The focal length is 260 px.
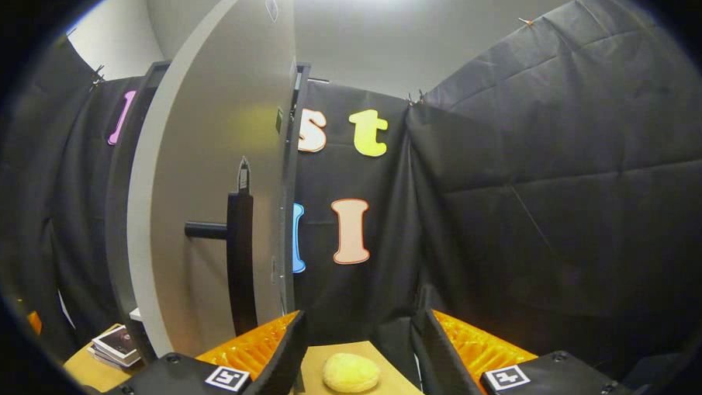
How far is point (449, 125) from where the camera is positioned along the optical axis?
899 millimetres

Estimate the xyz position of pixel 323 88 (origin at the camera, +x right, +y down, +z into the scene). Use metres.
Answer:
(-0.145, -0.620, 1.127)

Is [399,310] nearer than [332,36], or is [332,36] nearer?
[399,310]

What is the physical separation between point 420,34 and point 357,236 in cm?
181.4

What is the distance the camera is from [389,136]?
3.901 ft

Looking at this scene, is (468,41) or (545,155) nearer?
(545,155)

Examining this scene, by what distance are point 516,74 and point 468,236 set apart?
64.4 cm

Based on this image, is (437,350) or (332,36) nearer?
(437,350)

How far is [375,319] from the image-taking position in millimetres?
1007

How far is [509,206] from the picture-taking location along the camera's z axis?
60.0cm

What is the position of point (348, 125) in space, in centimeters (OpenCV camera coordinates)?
(-1.4, -38.8, 112.9)

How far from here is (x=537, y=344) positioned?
1.365 feet

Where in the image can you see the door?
(209, 181)

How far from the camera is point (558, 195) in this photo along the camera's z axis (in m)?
0.44

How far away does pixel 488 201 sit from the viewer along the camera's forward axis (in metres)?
0.68

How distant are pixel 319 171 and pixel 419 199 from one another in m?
0.47

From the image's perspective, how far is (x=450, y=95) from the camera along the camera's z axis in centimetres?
90.6

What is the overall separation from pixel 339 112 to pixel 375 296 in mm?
991
